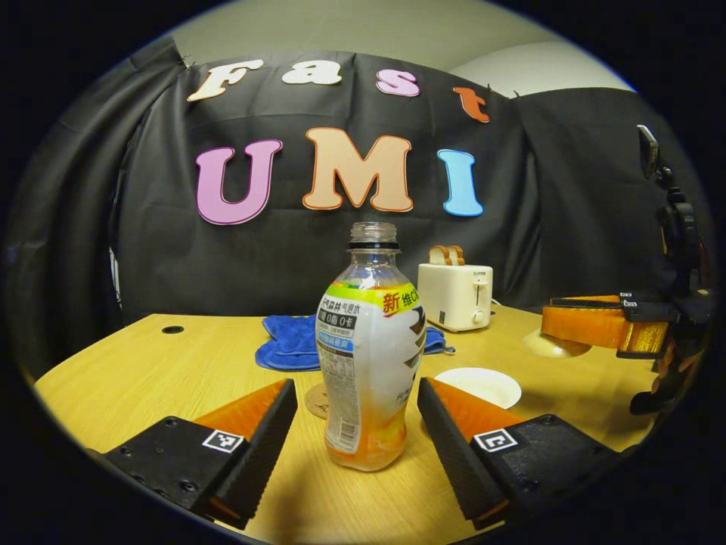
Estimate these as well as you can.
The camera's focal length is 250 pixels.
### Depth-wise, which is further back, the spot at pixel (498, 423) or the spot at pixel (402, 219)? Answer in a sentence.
Of the spot at pixel (498, 423) and the spot at pixel (402, 219), the one with the larger depth is the spot at pixel (402, 219).

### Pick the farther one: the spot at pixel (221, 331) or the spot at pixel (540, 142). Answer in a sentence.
Ranking the spot at pixel (221, 331) and the spot at pixel (540, 142) by depth, the farther comes out as the spot at pixel (540, 142).

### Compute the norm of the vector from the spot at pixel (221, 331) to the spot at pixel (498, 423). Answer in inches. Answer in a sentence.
The real-world distance between the spot at pixel (221, 331) and the spot at pixel (498, 423) is approximately 21.2 in.

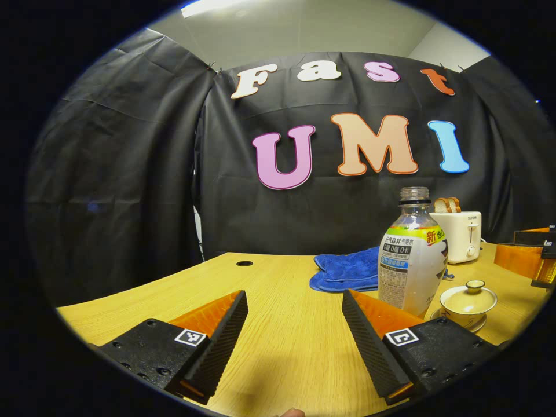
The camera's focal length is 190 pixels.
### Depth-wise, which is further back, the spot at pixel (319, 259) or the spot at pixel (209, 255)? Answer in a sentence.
Of the spot at pixel (319, 259) and the spot at pixel (209, 255), the one with the larger depth is the spot at pixel (209, 255).

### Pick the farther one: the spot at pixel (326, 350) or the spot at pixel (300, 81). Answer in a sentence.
Ranking the spot at pixel (326, 350) and the spot at pixel (300, 81) by depth, the farther comes out as the spot at pixel (300, 81).

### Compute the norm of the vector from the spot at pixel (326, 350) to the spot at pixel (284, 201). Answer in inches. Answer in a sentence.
The real-world distance between the spot at pixel (326, 350) and the spot at pixel (284, 201) is approximately 24.8 in.

